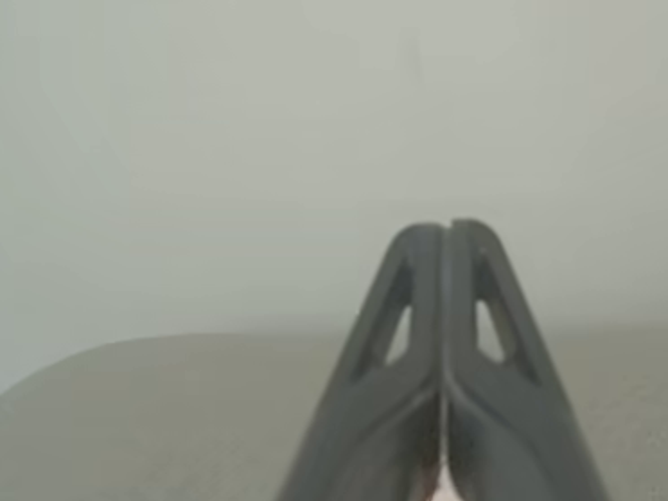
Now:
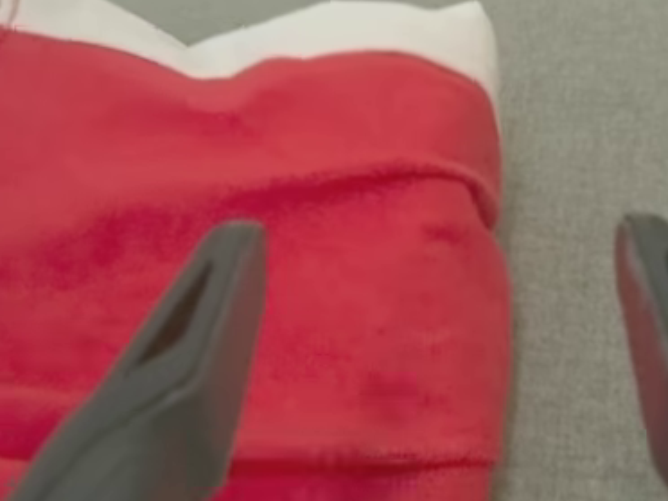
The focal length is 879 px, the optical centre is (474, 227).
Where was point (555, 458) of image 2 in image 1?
out of view
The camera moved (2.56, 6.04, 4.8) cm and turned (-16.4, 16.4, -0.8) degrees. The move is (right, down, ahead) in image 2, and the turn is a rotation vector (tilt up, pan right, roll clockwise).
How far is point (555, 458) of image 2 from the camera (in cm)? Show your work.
In image 1: out of view, so can't triangulate
Estimated depth ~ 17.0 cm
